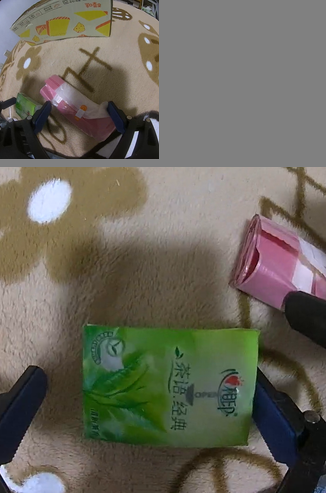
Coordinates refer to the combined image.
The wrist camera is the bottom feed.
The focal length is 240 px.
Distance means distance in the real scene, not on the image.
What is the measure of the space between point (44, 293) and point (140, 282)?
54mm

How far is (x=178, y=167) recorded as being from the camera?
125 millimetres

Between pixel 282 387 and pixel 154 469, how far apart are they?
0.09 meters

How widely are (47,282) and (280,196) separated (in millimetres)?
159

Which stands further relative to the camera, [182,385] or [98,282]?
[98,282]

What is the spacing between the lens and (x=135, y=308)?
120 millimetres

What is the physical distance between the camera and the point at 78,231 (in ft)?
0.40

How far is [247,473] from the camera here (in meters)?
0.12

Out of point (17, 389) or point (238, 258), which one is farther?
point (238, 258)

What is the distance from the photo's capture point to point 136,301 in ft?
0.39

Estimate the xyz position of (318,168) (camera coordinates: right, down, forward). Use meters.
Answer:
(0.134, -0.125, 0.128)

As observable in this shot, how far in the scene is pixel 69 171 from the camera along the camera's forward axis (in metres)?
0.12

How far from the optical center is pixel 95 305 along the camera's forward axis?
0.389 ft

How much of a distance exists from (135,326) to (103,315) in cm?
1.8

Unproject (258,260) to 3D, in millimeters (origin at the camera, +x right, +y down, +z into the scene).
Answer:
(46, -31, 102)

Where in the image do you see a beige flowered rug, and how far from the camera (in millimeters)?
(185,234), 123 millimeters

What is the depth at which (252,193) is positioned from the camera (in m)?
0.13
